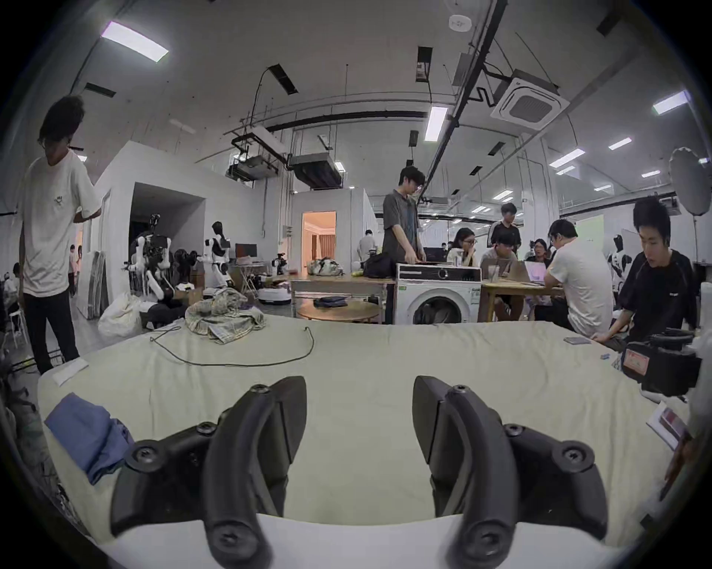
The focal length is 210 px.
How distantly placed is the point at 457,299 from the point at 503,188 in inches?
290.67

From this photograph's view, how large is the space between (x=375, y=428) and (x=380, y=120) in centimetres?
697.2

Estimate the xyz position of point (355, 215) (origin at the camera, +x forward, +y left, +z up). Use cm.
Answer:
(614.0, 2.9, 210.0)

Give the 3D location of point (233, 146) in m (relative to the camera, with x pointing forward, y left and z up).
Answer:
(4.536, 3.519, 3.995)

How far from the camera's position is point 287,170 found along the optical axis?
534.7 centimetres

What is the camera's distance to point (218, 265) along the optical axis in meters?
3.223

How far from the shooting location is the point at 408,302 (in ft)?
4.491

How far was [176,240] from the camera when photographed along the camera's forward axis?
404.9cm

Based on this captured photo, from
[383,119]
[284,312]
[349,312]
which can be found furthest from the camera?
[383,119]

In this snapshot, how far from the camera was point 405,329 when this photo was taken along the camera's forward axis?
3.001ft

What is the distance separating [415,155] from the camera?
6.699 meters

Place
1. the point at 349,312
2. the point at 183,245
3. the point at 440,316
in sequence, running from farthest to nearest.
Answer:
the point at 183,245
the point at 349,312
the point at 440,316

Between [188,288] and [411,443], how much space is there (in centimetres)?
332.1

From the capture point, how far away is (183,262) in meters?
3.397

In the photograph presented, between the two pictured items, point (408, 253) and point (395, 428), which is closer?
point (395, 428)

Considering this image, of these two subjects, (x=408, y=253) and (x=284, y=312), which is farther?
(x=284, y=312)

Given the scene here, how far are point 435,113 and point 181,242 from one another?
611.0cm

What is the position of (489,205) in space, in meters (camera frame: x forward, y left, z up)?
(6.911, -5.275, 3.172)

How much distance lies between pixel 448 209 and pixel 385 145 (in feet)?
11.572

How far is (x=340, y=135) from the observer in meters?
5.722

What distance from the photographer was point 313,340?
2.460ft

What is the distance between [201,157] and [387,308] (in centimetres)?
693.8
